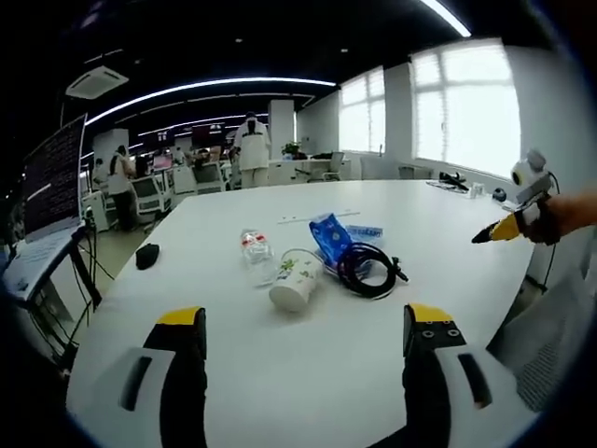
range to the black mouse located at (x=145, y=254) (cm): 35.7
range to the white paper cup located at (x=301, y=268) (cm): 27.8
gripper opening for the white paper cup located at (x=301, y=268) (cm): 5.6
